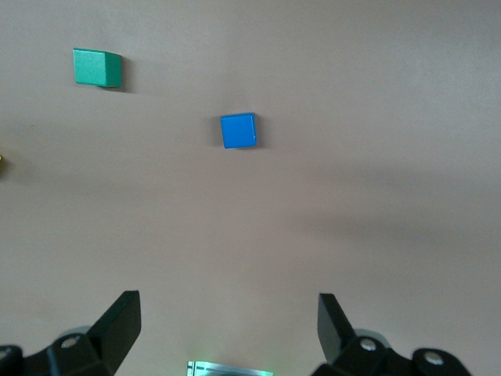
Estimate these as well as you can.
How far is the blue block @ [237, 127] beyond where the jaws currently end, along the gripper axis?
31.5 centimetres ahead.
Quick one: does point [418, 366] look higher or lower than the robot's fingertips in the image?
In the image, point [418, 366] appears lower than the robot's fingertips.
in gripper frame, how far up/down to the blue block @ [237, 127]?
Move the gripper 11.9 centimetres up.
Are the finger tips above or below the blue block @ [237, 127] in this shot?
The finger tips appear below the blue block @ [237, 127] in the shot.
